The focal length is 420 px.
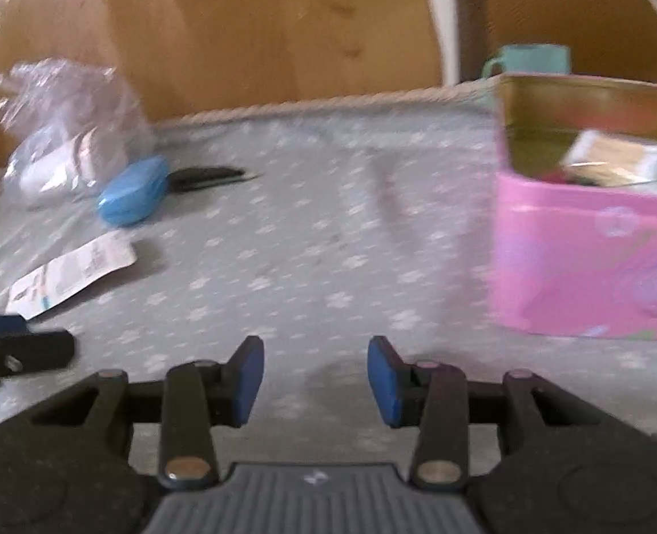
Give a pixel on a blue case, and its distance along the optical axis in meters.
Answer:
(134, 191), 0.334 meters

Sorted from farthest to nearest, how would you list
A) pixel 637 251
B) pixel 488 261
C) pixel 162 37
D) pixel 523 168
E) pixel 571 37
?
pixel 162 37 > pixel 571 37 > pixel 523 168 > pixel 488 261 > pixel 637 251

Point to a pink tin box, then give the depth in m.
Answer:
(625,273), 0.136 m

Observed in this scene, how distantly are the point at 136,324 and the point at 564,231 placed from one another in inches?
8.59

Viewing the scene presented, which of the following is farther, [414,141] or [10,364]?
[414,141]

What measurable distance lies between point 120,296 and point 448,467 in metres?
0.24

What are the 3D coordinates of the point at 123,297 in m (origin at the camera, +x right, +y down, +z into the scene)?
(-0.131, 0.021, 0.248)

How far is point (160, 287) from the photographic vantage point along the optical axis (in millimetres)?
253

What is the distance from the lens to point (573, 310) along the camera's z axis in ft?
0.51

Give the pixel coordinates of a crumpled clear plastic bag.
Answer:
(65,125)

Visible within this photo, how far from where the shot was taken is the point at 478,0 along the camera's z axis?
1.282 ft

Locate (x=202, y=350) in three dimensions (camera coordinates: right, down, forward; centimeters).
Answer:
(-6.1, 4.1, 19.7)

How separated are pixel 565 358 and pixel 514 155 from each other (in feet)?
0.83

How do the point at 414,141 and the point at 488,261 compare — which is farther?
the point at 414,141

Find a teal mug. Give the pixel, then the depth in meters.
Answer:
[528,62], 0.382 meters

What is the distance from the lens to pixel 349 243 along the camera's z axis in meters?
0.26

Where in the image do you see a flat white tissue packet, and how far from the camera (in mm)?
(74, 273), 261 mm

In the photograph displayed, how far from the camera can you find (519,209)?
145mm

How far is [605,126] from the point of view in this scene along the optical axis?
1.161ft

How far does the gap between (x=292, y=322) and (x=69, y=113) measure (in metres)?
0.46

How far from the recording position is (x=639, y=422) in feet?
0.39

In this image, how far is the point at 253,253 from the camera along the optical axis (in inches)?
10.73
